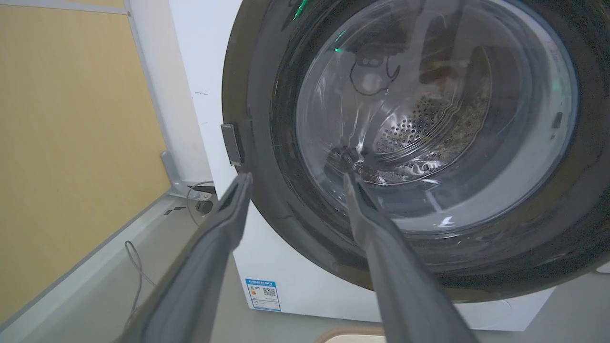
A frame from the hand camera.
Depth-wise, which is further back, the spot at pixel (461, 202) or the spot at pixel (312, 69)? Of the spot at pixel (461, 202) and the spot at pixel (312, 69), the one with the larger depth is the spot at pixel (461, 202).
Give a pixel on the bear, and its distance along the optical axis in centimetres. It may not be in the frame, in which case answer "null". null
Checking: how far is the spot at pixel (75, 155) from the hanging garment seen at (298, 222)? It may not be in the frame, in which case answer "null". null
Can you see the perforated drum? Yes
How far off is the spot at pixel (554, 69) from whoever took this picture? From the viewpoint of this photo, the spot at pixel (554, 69) is 26.0 centimetres away.
